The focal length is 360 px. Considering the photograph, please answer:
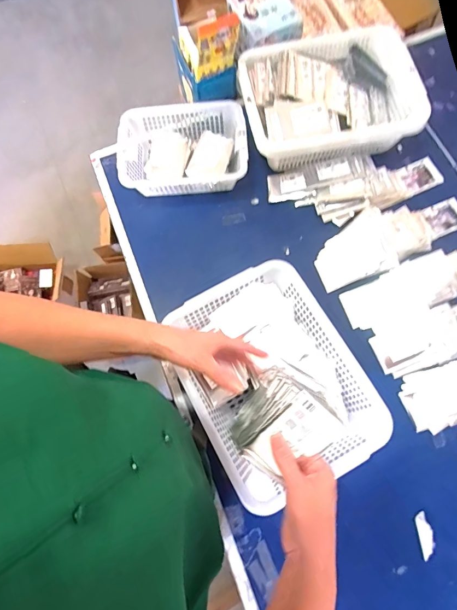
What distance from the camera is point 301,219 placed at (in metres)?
0.795

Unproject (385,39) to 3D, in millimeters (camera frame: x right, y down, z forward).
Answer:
(344, -584, 795)

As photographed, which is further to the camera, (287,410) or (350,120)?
(350,120)

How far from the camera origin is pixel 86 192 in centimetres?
174.9

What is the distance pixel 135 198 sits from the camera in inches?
32.09

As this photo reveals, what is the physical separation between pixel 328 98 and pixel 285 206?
23.1cm

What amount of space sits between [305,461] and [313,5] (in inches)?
44.38

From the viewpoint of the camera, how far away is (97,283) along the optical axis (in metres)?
1.410

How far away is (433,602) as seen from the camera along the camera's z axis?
1.932 ft

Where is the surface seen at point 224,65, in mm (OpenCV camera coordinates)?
(-9, -529, 797)

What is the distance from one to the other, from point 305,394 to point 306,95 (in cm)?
61.8

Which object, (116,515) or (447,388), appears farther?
(447,388)

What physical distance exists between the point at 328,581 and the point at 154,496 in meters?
0.199

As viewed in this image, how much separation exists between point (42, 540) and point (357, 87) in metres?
0.907

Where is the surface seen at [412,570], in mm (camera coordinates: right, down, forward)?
(303, 437, 604)

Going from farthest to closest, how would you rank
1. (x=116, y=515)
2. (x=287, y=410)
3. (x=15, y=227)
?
(x=15, y=227), (x=287, y=410), (x=116, y=515)

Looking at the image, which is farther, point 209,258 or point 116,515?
point 209,258

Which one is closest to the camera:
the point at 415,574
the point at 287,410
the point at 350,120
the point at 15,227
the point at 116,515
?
the point at 116,515

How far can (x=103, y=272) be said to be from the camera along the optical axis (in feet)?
4.527

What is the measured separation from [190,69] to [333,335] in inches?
26.38

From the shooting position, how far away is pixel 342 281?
74.5 cm

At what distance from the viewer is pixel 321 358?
64.3 cm

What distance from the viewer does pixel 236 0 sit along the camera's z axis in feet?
2.682
